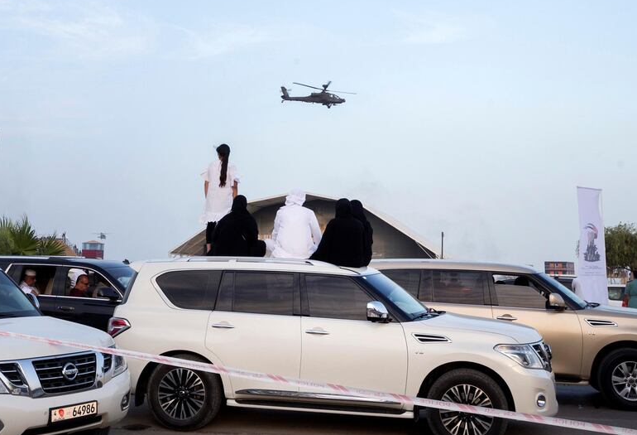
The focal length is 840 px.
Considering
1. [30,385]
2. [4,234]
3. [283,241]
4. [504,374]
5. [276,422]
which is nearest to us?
[30,385]

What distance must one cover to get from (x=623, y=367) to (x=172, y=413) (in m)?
6.08

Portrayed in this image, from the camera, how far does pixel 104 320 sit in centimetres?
1193

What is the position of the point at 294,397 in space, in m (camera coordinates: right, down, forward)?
(-0.24, 1.80, 8.44)

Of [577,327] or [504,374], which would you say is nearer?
[504,374]

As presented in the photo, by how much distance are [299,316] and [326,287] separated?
1.35ft

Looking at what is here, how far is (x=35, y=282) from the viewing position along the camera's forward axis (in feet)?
40.4

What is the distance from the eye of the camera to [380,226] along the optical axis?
56.8 metres

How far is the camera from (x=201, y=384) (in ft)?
28.8

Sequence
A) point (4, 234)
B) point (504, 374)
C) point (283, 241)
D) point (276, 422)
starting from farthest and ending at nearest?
point (4, 234) > point (283, 241) > point (276, 422) > point (504, 374)

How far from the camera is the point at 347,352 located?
849cm

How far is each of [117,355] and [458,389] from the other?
10.8 feet

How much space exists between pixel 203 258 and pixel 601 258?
619 inches

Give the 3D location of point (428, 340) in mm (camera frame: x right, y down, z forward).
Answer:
(1103, 1231, 8418)

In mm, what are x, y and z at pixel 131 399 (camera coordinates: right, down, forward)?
(-2463, 2403, 11112)

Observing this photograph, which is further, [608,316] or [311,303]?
[608,316]

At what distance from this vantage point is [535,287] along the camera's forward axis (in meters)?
11.6

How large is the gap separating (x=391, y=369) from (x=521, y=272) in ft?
12.9

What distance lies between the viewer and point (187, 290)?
9.24 m

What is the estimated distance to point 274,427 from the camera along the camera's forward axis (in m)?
9.34

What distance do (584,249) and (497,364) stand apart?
1532 centimetres

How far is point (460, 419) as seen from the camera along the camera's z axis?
26.9 ft
